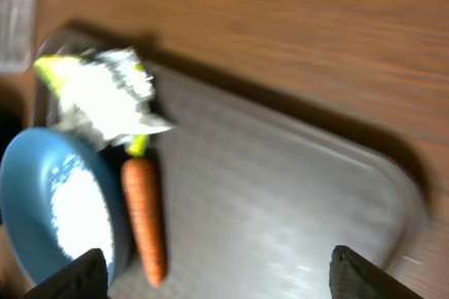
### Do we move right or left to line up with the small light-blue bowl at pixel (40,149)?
left

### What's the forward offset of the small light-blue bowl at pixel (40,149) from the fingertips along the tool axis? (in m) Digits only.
0.282

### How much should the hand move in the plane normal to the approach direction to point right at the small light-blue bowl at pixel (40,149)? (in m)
left: 0.200, then down: 0.087

